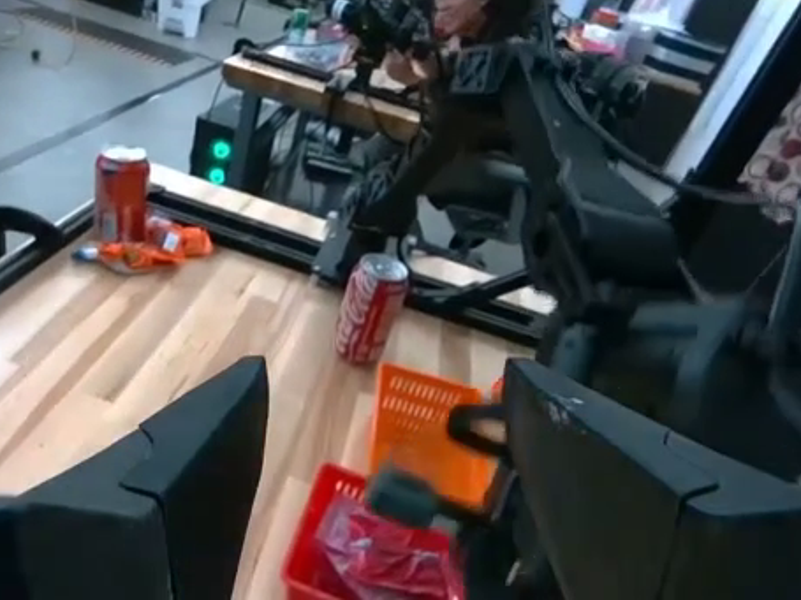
So if the red can at pixel <377, 289> were to go to where the orange basket at pixel <416, 396> is, what's that move in the camera's left/right, up/down and forward/back?
A. 41 mm to the left, 116 mm up, 7 mm back B. 41 mm to the right, 116 mm down, 7 mm back C. 41 mm to the left, 116 mm down, 7 mm back D. 41 mm to the right, 116 mm up, 7 mm back
B. 41 mm to the right, 116 mm down, 7 mm back
Based on the photo, is the red can at pixel <377, 289> too wide to grip with fingers that open to 110 mm?
A. No B. Yes
A. No
